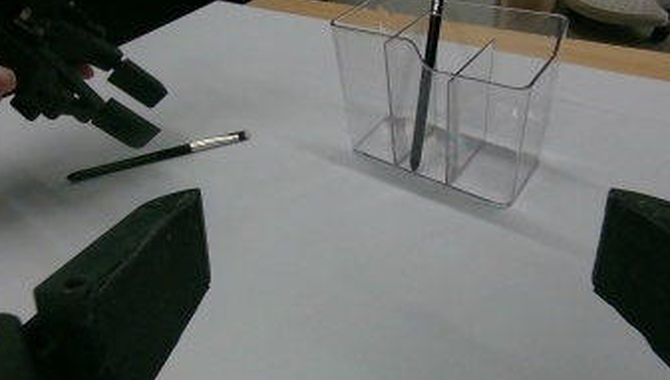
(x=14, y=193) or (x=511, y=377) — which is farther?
(x=14, y=193)

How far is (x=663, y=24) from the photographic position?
4.754 ft

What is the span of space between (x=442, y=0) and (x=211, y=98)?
0.837 ft

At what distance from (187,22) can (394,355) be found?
1.833ft

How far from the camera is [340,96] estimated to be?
398mm

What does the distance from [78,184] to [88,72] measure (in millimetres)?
89

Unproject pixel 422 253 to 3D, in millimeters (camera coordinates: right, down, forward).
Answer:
(51, 37, 251)

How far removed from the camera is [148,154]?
36.8 centimetres

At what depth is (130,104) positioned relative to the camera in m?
0.449

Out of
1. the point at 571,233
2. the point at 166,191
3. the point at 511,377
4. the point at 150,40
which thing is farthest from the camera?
the point at 150,40

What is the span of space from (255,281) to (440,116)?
0.145 metres

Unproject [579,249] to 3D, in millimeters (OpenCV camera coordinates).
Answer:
(136, 33, 233)

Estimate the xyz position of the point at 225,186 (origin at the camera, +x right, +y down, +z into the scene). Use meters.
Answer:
(-0.081, -0.003, 0.328)

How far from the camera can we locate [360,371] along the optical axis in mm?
206

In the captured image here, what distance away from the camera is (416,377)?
19.9 centimetres

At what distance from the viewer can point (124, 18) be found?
4.410ft

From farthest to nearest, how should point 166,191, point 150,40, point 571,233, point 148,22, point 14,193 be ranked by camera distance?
point 148,22
point 150,40
point 14,193
point 166,191
point 571,233

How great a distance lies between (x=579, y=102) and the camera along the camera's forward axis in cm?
33.3

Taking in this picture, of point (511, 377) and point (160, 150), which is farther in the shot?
point (160, 150)

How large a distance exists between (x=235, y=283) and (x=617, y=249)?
0.212 meters

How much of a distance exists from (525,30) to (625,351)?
0.179m

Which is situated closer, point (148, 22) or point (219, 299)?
point (219, 299)

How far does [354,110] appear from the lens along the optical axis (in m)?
0.302
